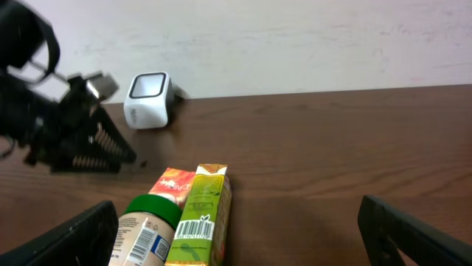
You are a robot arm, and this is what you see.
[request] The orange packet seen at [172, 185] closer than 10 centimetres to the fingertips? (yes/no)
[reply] No.
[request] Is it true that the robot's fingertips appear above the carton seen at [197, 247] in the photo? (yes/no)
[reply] Yes.
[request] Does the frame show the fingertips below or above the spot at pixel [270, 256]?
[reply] Above.
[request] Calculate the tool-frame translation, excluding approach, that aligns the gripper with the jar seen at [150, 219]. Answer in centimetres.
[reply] 7.9 centimetres left / 9.7 centimetres down.
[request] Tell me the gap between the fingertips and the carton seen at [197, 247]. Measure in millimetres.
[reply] About 129 millimetres.
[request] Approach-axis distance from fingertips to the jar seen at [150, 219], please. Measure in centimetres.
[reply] About 9.8 centimetres.
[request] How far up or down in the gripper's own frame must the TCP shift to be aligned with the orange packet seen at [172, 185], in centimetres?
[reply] 10.9 centimetres down.
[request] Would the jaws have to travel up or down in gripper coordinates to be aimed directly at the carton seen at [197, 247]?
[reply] Down.
